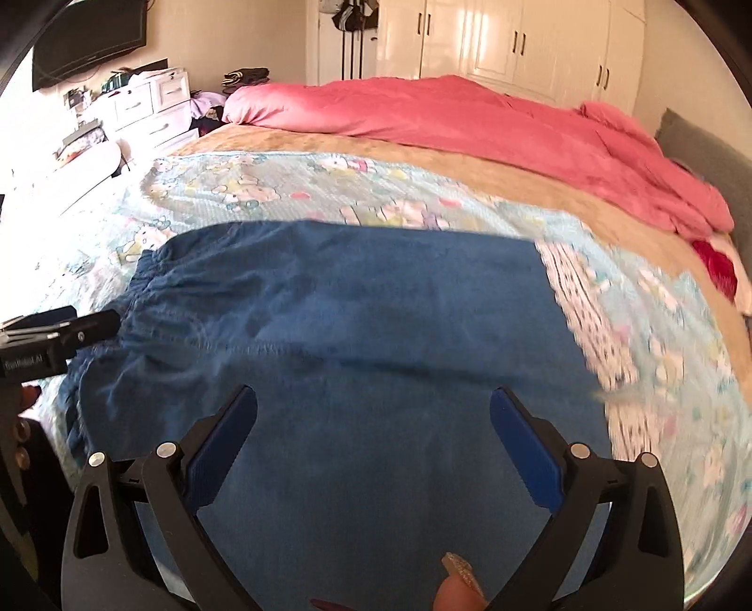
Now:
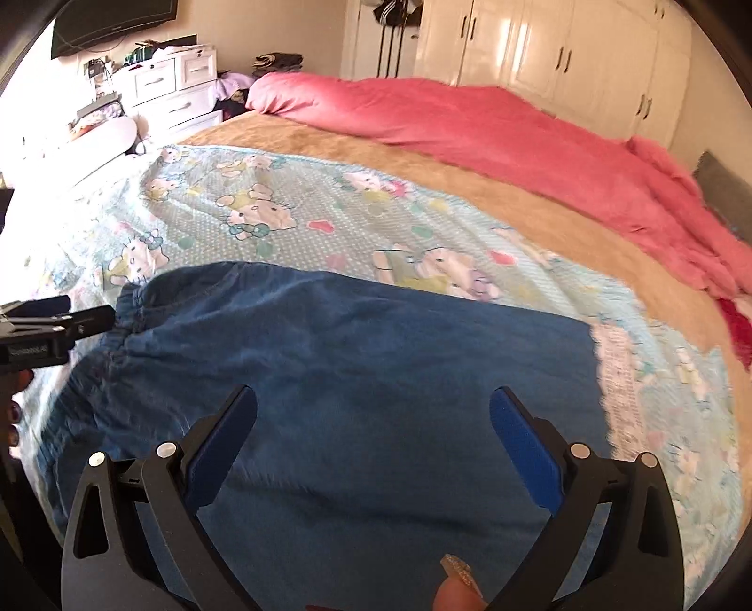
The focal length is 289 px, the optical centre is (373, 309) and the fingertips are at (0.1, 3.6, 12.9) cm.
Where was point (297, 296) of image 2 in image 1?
[285, 233]
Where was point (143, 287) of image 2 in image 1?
[160, 249]
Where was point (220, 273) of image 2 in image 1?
[224, 230]
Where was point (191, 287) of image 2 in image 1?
[200, 242]
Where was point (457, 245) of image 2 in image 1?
[411, 197]
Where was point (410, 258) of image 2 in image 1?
[372, 208]
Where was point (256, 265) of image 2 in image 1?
[252, 222]
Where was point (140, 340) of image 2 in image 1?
[162, 279]
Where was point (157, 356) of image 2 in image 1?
[177, 285]
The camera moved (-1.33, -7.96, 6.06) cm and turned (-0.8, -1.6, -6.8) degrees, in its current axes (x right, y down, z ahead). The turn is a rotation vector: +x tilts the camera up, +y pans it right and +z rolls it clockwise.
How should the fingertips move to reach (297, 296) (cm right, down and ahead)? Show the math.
Same point in image 1: (285, 233)
Lens distortion: too large to triangulate
Depth ~ 21.7 cm
Right of the camera = (x - centre x) * depth / focal length = (297 - 373) * 21.7 / 289 = -5.7 cm
Down from the camera = (y - centre y) * depth / focal length = (296 - 309) * 21.7 / 289 = -1.0 cm
Offset = (right, down, depth) - fingertips = (-5.7, -1.0, 21.7) - (0.1, 3.6, 12.9) = (-5.8, -4.6, 8.8) cm
Between the fingers? no
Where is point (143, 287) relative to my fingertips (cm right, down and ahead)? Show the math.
Same point in image 1: (160, 249)
Lens distortion: too large to triangulate
Depth ~ 19.7 cm
Right of the camera ~ -20.5 cm
Down from the camera ~ -1.9 cm
Offset = (right, down, depth) - fingertips = (-20.5, -1.9, 19.7) - (0.1, 3.6, 12.9) = (-20.6, -5.5, 6.8) cm
Between the fingers? no
